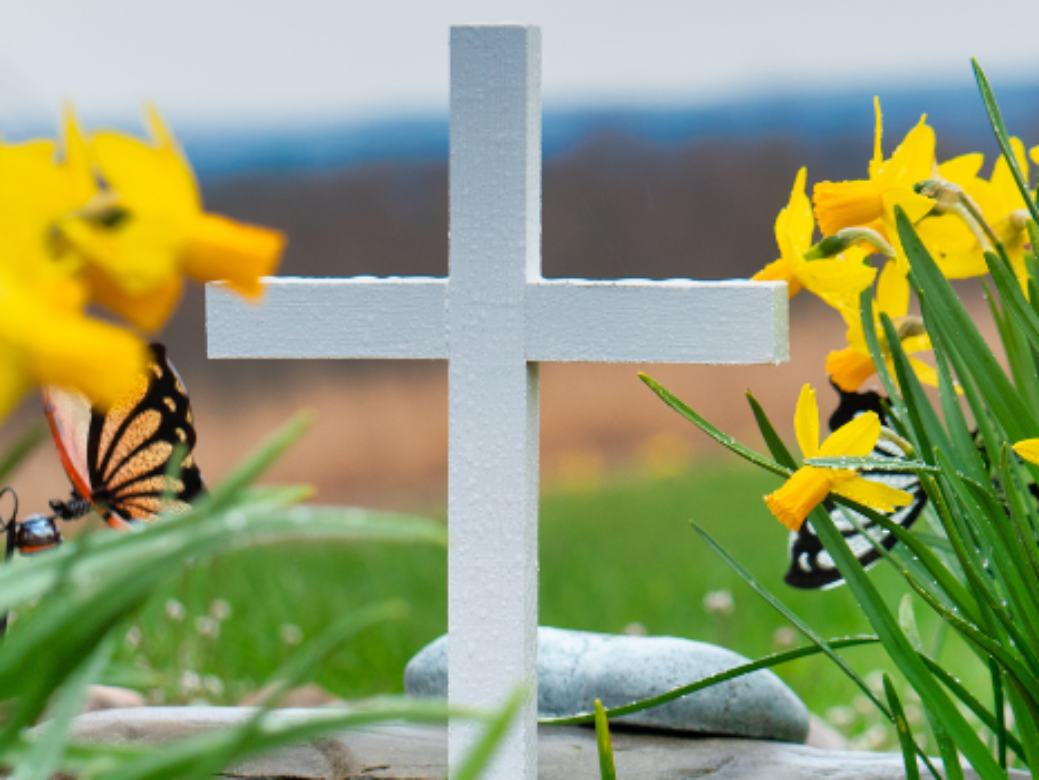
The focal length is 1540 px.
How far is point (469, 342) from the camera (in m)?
0.59
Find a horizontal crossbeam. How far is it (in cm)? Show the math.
Pixel: (549, 313)
Edges: (210, 322), (785, 322)
Span in the image = 785 - 210 = 575 px
Physical span ~ 22.0 cm
Distance = focal length * physical span / span in the image = 1540 * 22.0 / 575 = 58.9 cm
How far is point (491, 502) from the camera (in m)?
0.59
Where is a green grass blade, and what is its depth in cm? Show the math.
Pixel: (712, 680)
Edges: (542, 725), (872, 636)
Span in the image = sqrt((872 - 542)**2 + (725 - 636)**2) = 342 px
Physical span ~ 11.6 cm
Distance = focal length * physical span / span in the image = 1540 * 11.6 / 342 = 52.2 cm
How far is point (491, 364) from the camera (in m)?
0.59
